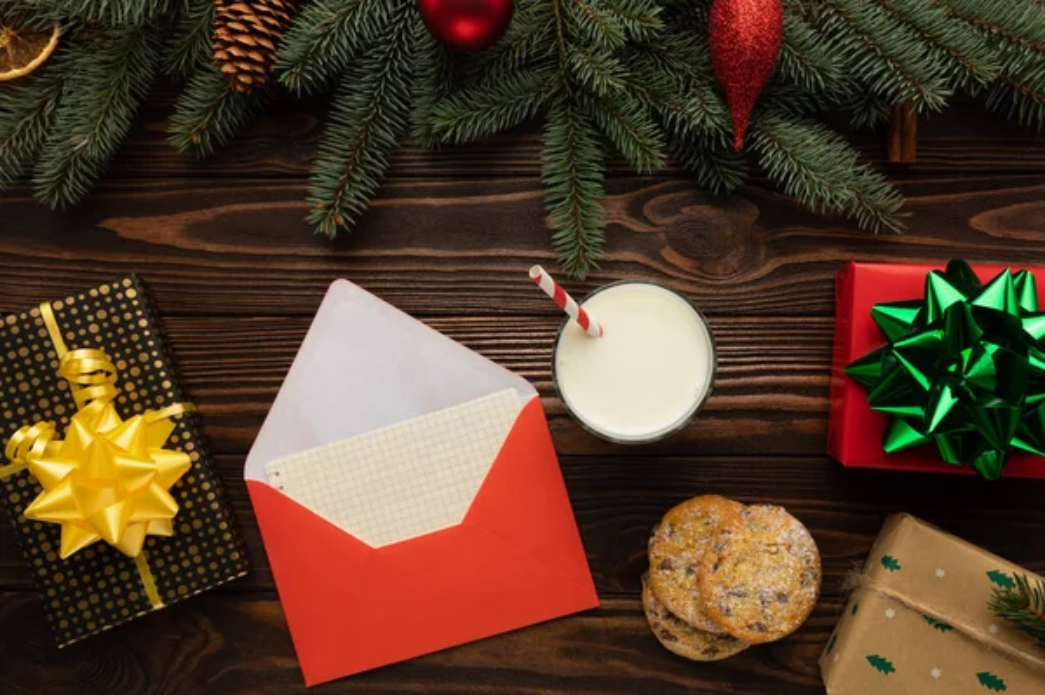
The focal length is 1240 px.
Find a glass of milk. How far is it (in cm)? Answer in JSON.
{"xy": [636, 363], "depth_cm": 61.5}
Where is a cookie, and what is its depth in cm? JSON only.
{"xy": [687, 554], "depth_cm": 64.3}
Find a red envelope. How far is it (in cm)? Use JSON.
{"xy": [432, 566], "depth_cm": 66.1}
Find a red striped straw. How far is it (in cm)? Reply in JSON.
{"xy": [565, 302], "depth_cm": 58.3}
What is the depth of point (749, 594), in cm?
61.9
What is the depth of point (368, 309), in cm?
66.6
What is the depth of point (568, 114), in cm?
63.5
